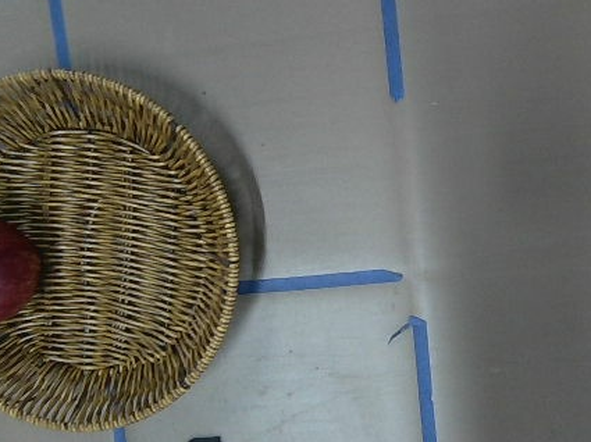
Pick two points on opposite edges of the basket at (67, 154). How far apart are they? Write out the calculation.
Real size ≈ 24.8 cm
Edge pixels: (47, 70), (99, 430)
Apparent size = √((99 − 47)² + (430 − 70)²) = 364 px
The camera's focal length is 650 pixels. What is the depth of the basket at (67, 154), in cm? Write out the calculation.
Depth = focal length × real size ÷ apparent size = 650 × 24.8 ÷ 364 = 44.3 cm
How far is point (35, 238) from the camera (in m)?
0.479
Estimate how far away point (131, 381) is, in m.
0.474
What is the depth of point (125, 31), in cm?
45.7
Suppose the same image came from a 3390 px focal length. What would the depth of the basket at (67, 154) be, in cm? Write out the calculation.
Depth = focal length × real size ÷ apparent size = 3390 × 24.8 ÷ 364 = 231.0 cm
